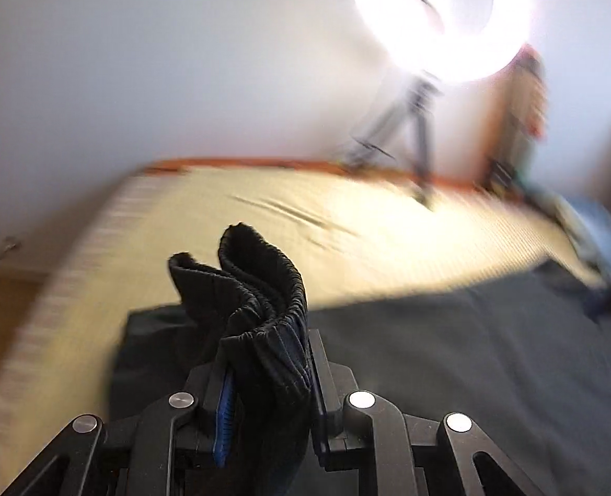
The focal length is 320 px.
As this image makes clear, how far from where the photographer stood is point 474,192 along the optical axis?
1.666ft

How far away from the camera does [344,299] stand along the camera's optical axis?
0.257 m

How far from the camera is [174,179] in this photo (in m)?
0.413

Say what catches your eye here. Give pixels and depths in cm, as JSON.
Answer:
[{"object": "striped bedsheet", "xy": [226, 212], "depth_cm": 35.0}, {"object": "pants", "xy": [461, 369], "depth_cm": 19.3}]

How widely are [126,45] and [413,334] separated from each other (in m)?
0.551

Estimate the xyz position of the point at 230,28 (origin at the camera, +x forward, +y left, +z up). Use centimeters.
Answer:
(39.2, 10.4, 33.3)

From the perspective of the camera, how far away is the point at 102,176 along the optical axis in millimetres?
504

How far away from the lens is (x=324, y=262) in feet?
0.969

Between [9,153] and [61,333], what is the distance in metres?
0.557

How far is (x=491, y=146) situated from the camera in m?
0.505

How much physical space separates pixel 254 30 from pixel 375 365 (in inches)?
18.45

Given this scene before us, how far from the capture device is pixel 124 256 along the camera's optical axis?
0.271 meters

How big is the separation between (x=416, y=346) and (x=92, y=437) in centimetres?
20.1

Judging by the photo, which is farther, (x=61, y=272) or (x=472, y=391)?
(x=61, y=272)

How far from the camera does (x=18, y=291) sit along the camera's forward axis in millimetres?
584

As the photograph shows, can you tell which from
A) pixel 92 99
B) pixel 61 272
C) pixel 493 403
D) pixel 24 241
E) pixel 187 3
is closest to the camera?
pixel 493 403

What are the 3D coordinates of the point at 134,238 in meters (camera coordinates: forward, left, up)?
(0.295, 0.175, 0.011)

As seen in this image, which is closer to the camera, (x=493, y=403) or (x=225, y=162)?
(x=493, y=403)
